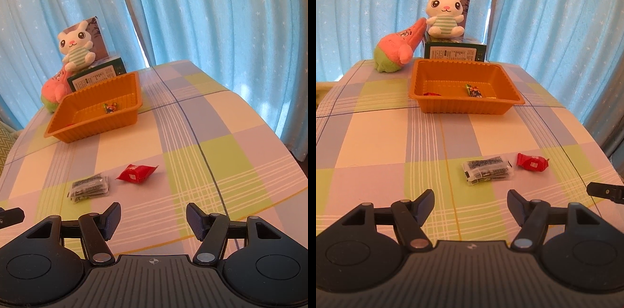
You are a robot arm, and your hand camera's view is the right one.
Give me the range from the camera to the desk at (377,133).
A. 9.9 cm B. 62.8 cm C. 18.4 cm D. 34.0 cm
D

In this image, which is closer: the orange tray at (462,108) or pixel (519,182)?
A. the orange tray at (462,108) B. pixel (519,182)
B

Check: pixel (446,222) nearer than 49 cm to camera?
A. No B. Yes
B

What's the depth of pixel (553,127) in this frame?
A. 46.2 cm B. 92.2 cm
A

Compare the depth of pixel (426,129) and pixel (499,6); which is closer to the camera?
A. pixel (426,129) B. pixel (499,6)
A

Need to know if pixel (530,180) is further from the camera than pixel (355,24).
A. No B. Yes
A

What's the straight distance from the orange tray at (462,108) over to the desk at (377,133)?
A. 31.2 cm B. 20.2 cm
B

